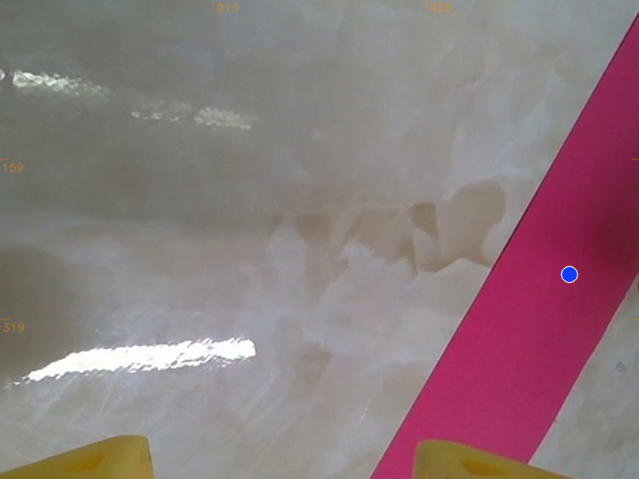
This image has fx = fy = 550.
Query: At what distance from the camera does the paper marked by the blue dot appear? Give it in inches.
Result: It's about 8.0 inches away.
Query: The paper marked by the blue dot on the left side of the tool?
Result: No.
